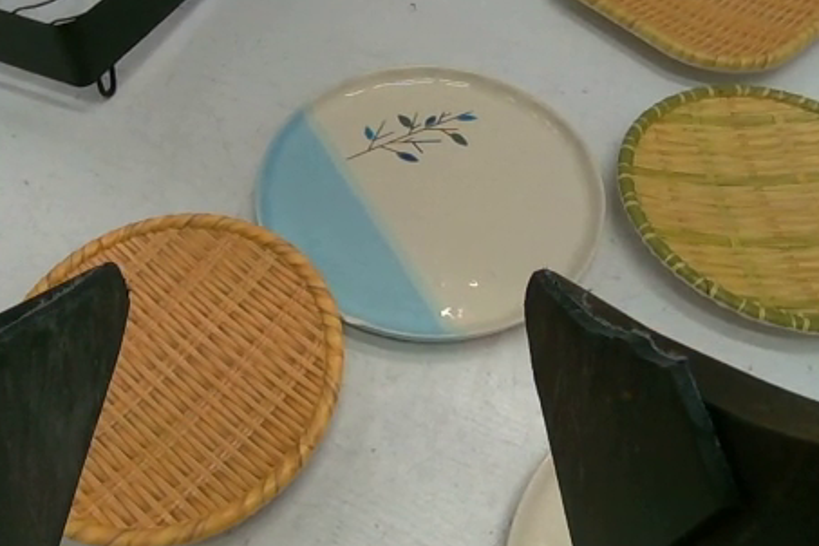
**Question:** quick one: does the cream-blue plate seen at column 434, row 197 move right or left to get to the round woven orange plate seen at column 199, row 369?
A: right
B: left
**Answer:** B

**Question:** If the robot picked up the round woven orange plate seen at column 199, row 369 and carried it over to the cream-blue plate seen at column 434, row 197, would it move up or down in the image?
A: up
B: down
**Answer:** A

**Question:** Does the gripper overshoot the cream-blue plate seen at column 434, row 197 with its fingertips when it advances 25 cm in its pointing direction?
A: No
B: Yes
**Answer:** B

